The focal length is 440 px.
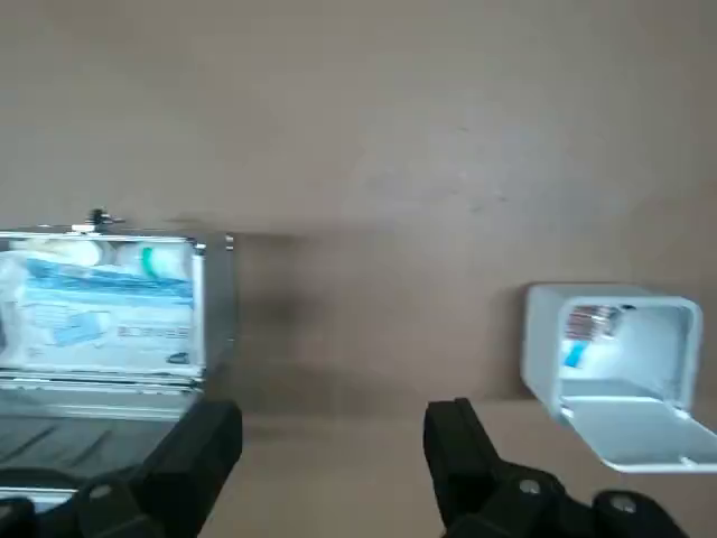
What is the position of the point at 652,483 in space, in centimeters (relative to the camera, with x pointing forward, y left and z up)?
(60.3, -40.8, -29.5)

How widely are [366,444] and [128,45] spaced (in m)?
0.603

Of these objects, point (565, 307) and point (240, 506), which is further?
point (240, 506)

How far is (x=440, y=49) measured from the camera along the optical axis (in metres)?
0.520

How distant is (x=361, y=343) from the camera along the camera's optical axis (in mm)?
582

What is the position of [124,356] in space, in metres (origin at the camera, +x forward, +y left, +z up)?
(0.472, 0.260, -0.091)

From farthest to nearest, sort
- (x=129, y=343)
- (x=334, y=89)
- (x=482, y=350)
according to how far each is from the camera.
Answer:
(x=482, y=350), (x=334, y=89), (x=129, y=343)

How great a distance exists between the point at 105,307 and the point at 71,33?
347mm

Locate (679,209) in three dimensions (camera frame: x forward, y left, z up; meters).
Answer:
(0.542, -0.401, 0.082)

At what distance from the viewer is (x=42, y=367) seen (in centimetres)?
47.9

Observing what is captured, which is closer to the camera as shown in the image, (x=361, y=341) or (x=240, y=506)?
(x=361, y=341)

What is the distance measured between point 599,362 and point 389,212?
1.111ft

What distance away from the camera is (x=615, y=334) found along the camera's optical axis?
55.6cm

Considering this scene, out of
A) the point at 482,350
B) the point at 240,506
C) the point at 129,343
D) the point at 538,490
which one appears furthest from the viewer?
the point at 240,506

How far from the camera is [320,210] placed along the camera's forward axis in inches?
21.85

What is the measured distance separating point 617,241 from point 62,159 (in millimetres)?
722

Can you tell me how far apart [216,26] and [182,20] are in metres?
0.043

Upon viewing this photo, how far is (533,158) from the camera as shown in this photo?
537mm

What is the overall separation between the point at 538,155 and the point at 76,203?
0.596 m

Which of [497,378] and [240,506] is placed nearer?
[497,378]

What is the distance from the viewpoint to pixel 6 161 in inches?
21.90

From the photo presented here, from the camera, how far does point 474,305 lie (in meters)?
0.570

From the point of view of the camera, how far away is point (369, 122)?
53.6cm
